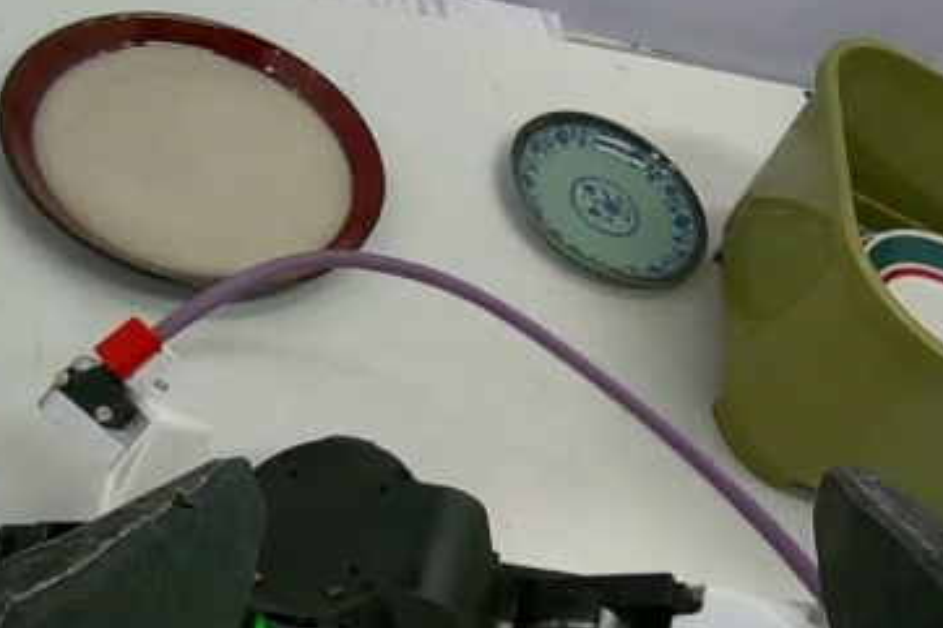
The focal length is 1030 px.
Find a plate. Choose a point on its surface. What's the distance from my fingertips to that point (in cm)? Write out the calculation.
Where the fingertips would meet: at (532, 487), depth: about 14.9 cm
Plate: at (191, 152), depth: about 56.4 cm
Forward = object depth - fingertip depth = 56.4 - 14.9 = 41.5 cm
Right of the fingertips: about -20.4 cm
Down from the fingertips: about -13.8 cm
Distance = sqrt(forward^2 + right^2 + down^2) = sqrt(41.5^2 + (-20.4)^2 + (-13.8)^2) = 48.3 cm
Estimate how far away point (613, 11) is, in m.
0.86
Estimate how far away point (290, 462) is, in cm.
28.8
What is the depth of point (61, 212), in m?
0.50
